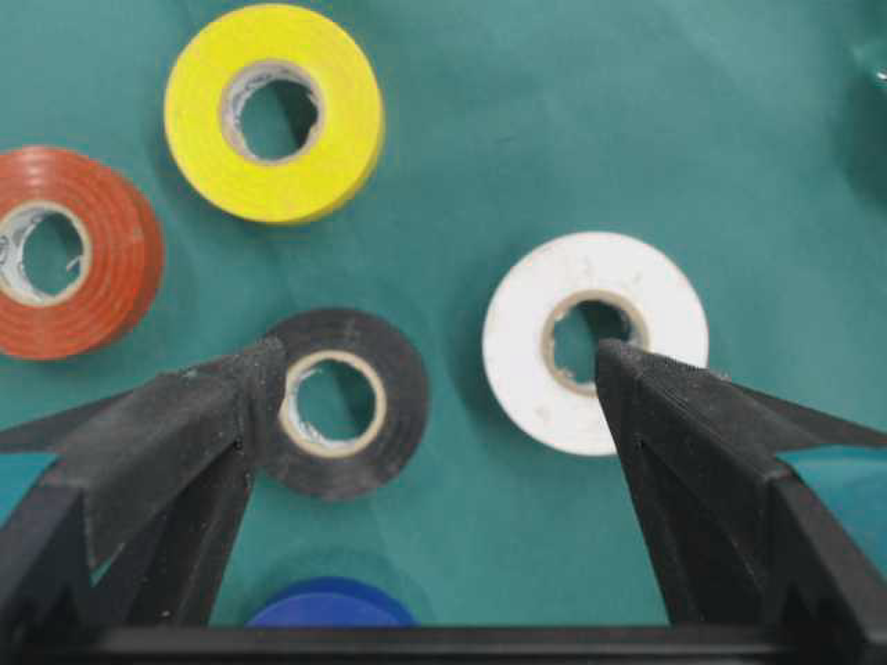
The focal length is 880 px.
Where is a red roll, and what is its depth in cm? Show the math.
Location: (45, 180)
Opposite edges: (81, 155), (81, 352)
Apparent size = 352 − 155 = 197 px
Real size ≈ 6.9 cm
Distance from the camera = focal length × real size / apparent size = 880 × 6.9 / 197 = 30.8 cm
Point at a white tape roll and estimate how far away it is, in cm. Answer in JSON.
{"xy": [614, 269], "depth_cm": 29.8}
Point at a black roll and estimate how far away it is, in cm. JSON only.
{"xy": [322, 331], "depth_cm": 30.5}
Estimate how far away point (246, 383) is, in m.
0.135
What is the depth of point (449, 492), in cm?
32.1
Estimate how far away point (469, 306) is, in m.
0.320
